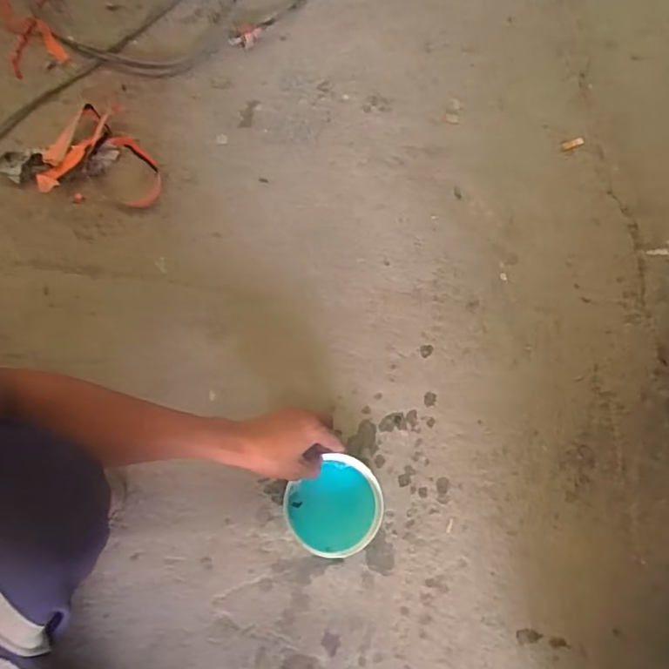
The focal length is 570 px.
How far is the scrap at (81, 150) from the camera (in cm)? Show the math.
Edges: (34, 176), (161, 176)
True span ≈ 18.5 cm
Span in pixels = 161 − 34 = 127 px
Distance = focal length × true span / span in pixels = 570 × 18.5 / 127 = 83.0 cm
